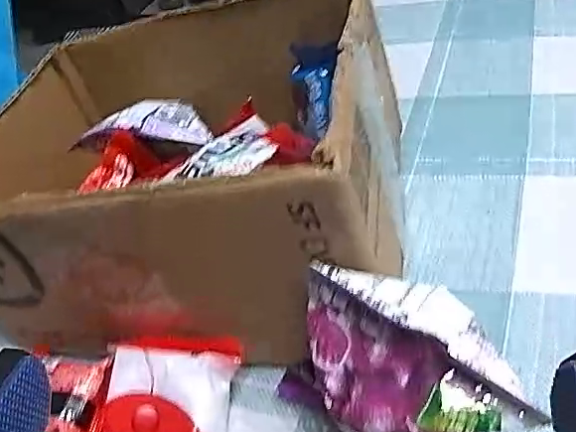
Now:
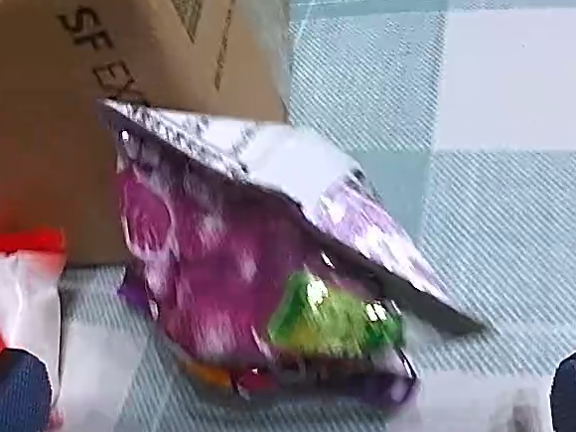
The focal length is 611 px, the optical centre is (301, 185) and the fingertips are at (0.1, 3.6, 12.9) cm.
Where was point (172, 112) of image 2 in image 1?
[354, 273]
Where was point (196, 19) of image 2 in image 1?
[367, 204]
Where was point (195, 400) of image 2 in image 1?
out of view
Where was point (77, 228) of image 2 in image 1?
[249, 339]
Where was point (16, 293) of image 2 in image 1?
[202, 384]
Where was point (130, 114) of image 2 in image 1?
[328, 275]
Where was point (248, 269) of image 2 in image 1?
[403, 380]
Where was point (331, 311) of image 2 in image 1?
[456, 408]
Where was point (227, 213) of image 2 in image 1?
[390, 343]
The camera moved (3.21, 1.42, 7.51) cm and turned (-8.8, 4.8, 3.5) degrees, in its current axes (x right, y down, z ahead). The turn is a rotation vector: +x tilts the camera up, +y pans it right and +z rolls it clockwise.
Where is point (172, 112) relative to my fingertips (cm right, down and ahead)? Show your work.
Match in image 1: (354, 273)
Lens distortion: small
Corrected for the turn = (354, 273) rotated by (8.8, -4.8, -3.5) degrees = (305, 177)
Disparity in x = 305 - 172 = 133 px
Pixels from centre = 305 - 301 = 4 px
Depth = (focal length × move right - pixels from centre × move ahead) / disparity = (611 × 3.21 - 4 × 7.51) / 133 = (1961.31 - 30.04) / 133 = 1931.27 / 133 = 14.5 cm
Right of the camera = (x - centre x) × depth / focal length = (172 - 301) × 14.5 / 611 = -3.1 cm
Down from the camera = (y - centre y) × depth / focal length = (112 - 185) × 14.5 / 611 = -1.7 cm
From the fingertips = (right, down, depth) - fingertips = (-3.1, -1.7, 14.5) - (0.1, 3.6, 12.9) = (-3.2, -5.3, 1.6) cm
Between the fingers? no
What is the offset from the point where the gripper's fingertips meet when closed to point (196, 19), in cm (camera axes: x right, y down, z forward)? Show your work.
Match in image 1: (367, 204)
Lens distortion: small
Corrected for the turn = (367, 204) rotated by (8.8, -4.8, -3.5) degrees = (314, 107)
Disparity in x = 314 - 196 = 118 px
Pixels from centre = 314 - 301 = 13 px
Depth = (focal length × move right - pixels from centre × move ahead) / disparity = (611 × 3.21 - 13 × 7.51) / 118 = (1961.31 - 97.63) / 118 = 1863.68 / 118 = 15.8 cm
Right of the camera ≈ -2.8 cm
Down from the camera ≈ -4.5 cm
From the fingertips = (right, down, depth) - fingertips = (-2.8, -4.5, 15.8) - (0.1, 3.6, 12.9) = (-2.9, -8.1, 2.9) cm
Between the fingers? no
